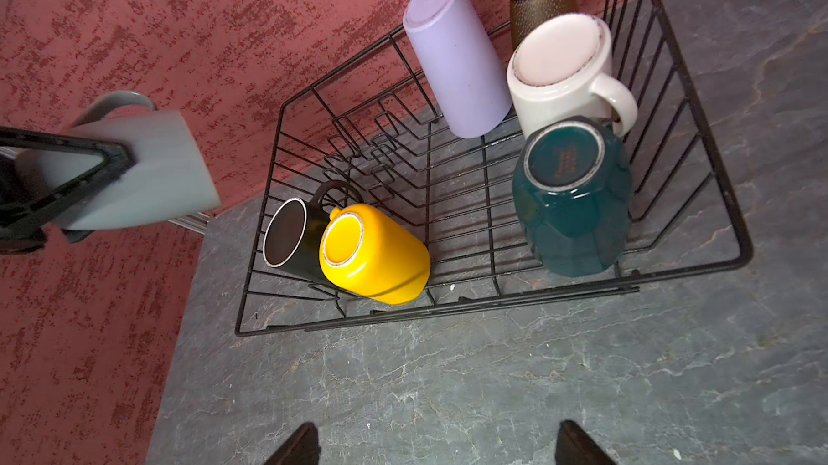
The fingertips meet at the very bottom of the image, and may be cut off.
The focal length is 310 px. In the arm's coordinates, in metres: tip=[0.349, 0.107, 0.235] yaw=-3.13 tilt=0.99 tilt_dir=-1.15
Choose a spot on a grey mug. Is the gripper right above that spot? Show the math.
Grey mug: at (156, 174)
Where the gripper would land: (560, 419)
Offset right in the image ≈ -0.223 m
Offset up in the image ≈ 0.165 m
Image right, in the arm's axes = (cos(yaw), sin(yaw)) = (cos(-3.13), sin(-3.13)) = (-1.000, -0.012)
Image up, in the arm's axes = (-sin(yaw), cos(yaw)) = (0.012, -1.000)
Move = offset right * image right + offset up * image up = -0.223 * (-1.000, -0.012) + 0.165 * (0.012, -1.000) = (0.225, -0.162) m
Goal = tip + move = (0.349, 0.107) + (0.225, -0.162) = (0.574, -0.055) m
Distance to move = sqrt(0.225^2 + (-0.162)^2) = 0.277 m
Lined up (within 0.02 m)? 0.277 >= 0.02, so no
